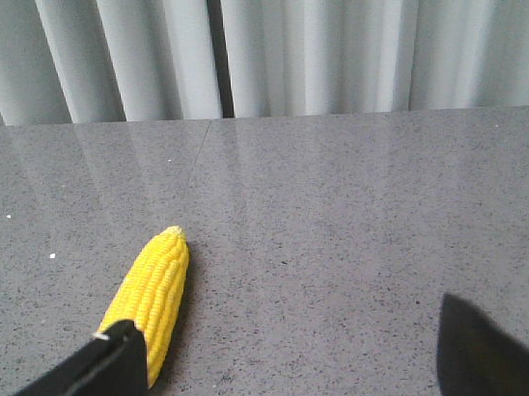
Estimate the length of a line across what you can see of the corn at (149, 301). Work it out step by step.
Physical size: about 4.7 cm
Edges: (119, 289), (177, 312)
Size in the image = sqrt((177 - 119)^2 + (312 - 289)^2) = 62 px
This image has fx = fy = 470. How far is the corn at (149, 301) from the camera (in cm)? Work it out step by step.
Depth = focal length * physical size / size in the image = 470 * 4.7 / 62 = 35.6 cm
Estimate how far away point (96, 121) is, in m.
0.775
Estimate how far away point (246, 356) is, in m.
0.361
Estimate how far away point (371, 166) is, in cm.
59.6
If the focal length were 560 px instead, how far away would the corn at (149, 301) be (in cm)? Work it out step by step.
Depth = focal length * physical size / size in the image = 560 * 4.7 / 62 = 42.5 cm
